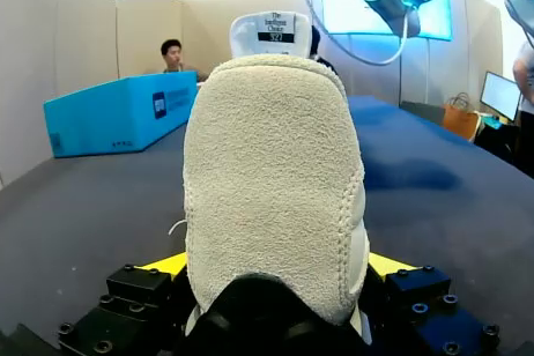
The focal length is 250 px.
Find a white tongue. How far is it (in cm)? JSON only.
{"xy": [275, 171], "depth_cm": 7.2}
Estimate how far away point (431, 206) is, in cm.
20.2
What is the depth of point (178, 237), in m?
0.182
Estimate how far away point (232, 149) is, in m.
0.073
